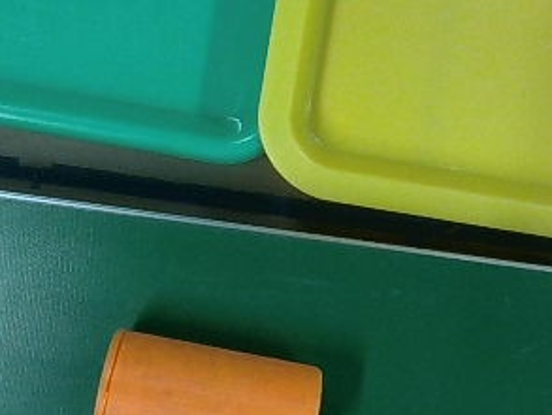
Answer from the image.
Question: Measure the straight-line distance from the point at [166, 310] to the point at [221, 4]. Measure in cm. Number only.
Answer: 14.6

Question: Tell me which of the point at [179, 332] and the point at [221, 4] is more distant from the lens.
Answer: point at [221, 4]

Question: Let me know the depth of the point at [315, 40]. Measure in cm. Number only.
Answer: 40.0

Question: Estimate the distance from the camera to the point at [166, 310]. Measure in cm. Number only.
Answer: 35.2

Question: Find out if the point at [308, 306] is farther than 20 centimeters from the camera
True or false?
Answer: true

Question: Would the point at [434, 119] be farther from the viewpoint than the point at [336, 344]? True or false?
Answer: true

